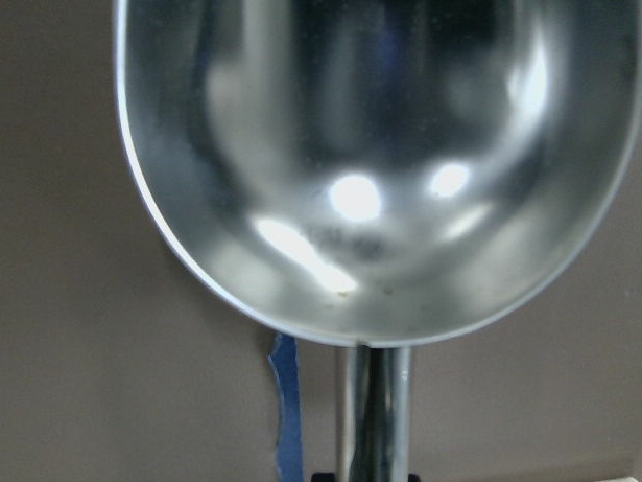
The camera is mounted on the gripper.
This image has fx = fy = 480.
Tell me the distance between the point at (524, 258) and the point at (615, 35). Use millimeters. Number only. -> 60
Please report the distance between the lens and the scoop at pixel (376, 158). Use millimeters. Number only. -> 127
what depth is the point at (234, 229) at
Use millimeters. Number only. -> 119
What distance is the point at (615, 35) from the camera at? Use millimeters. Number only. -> 120
